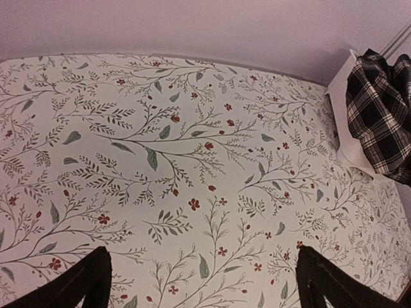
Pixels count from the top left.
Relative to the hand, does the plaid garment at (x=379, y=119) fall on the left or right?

right

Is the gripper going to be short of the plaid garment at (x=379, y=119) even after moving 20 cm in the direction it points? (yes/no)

yes

